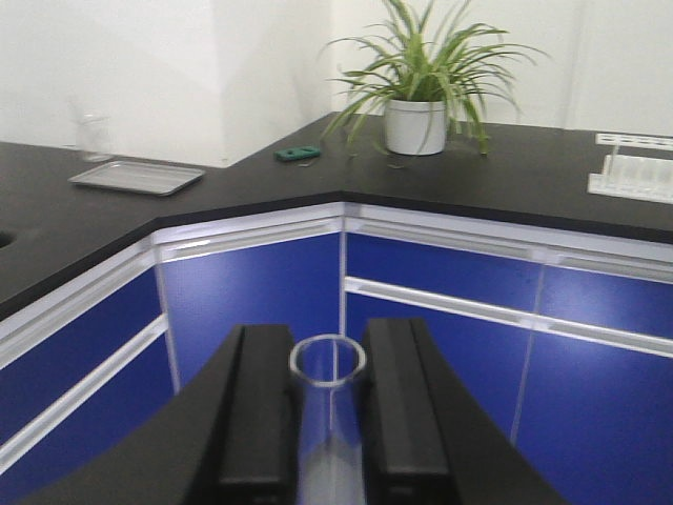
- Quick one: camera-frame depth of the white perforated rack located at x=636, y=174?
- Around 100.9 centimeters.
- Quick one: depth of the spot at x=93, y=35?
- Around 117.4 centimeters.
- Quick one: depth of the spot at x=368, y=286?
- Around 116.9 centimeters.
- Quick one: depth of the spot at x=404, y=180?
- Around 110.8 centimeters.
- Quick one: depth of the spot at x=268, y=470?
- Around 7.7 centimeters.
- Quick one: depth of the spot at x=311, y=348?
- Around 11.3 centimeters.
